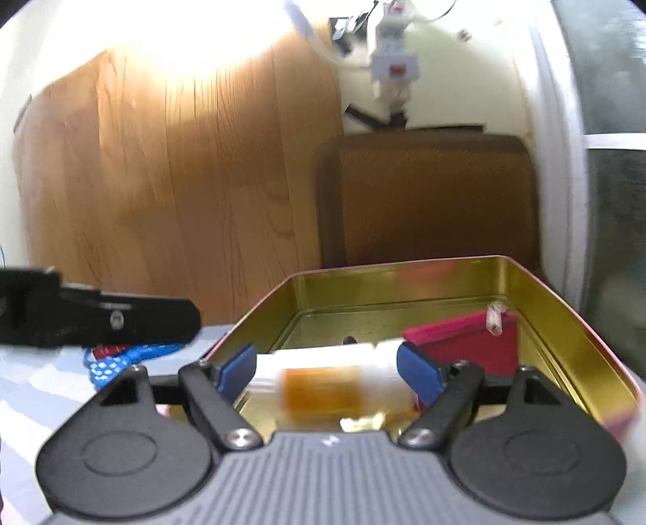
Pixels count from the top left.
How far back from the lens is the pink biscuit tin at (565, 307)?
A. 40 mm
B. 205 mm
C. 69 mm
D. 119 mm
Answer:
B
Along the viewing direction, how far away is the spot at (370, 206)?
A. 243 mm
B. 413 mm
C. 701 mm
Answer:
B
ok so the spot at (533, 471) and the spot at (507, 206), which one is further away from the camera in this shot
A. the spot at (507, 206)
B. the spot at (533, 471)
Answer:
A
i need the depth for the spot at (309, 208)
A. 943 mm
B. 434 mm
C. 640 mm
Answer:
B
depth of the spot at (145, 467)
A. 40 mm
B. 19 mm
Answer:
A
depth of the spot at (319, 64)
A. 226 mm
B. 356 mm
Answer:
B
